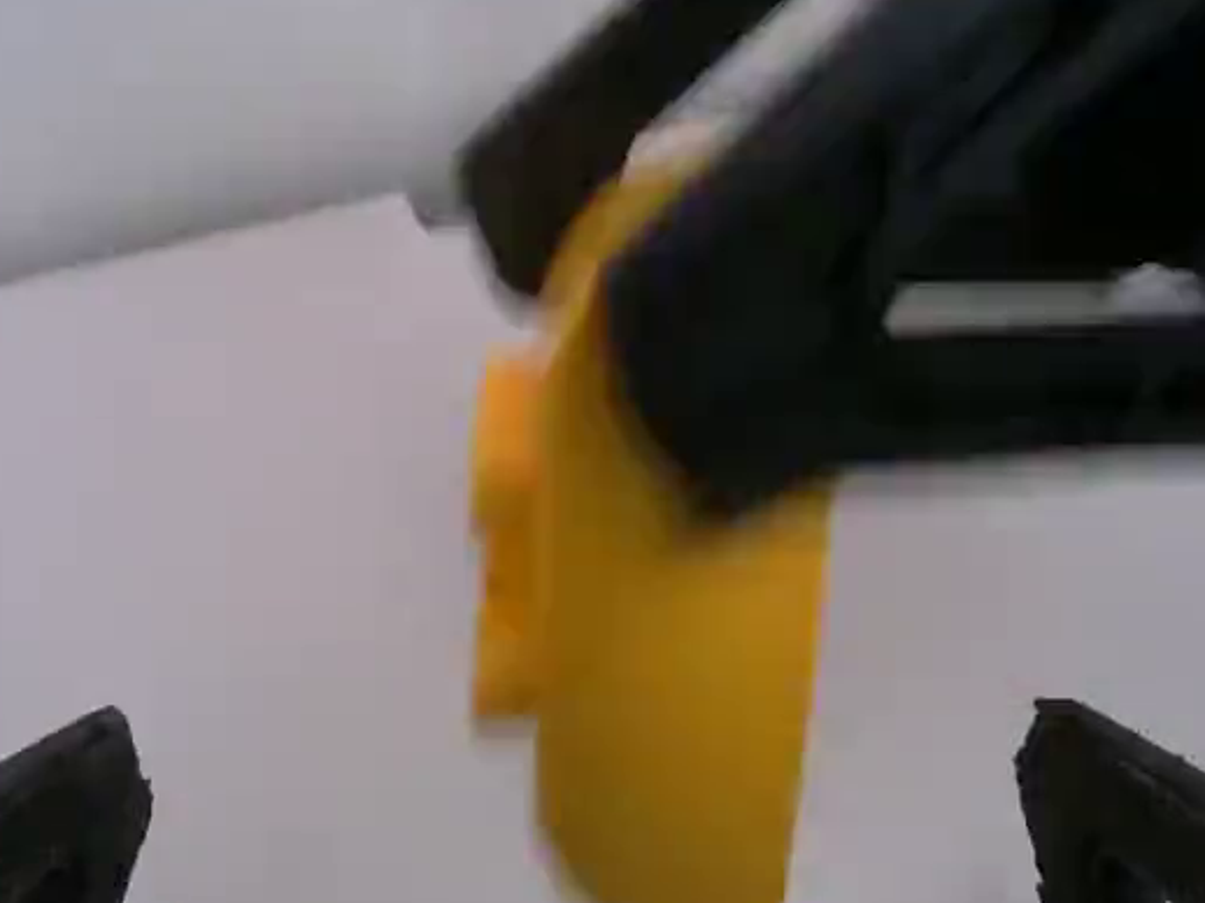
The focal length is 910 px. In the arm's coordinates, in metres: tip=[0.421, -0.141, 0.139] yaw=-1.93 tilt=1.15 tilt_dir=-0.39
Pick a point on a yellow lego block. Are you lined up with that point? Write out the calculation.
Yellow lego block: at (678, 752)
Spot straight below the gripper: (585, 755)
Offset right in the picture ~ 0.004 m
Offset up in the picture ~ -0.011 m
Picture right, in the arm's axes = (cos(yaw), sin(yaw)) = (cos(-1.93), sin(-1.93)) = (-0.352, -0.936)
Picture up, in the arm's axes = (-sin(yaw), cos(yaw)) = (0.936, -0.352)
Move = offset right * picture right + offset up * picture up = 0.004 * (-0.352, -0.936) + (-0.011) * (0.936, -0.352) = (-0.012, 0.000) m
New position = tip + move = (0.421, -0.141) + (-0.012, 0.000) = (0.409, -0.141) m
Length of the move = sqrt((-0.012)**2 + 0.000**2) = 0.012 m
Lined up (within 0.02 m)? 0.012 < 0.02, so yes
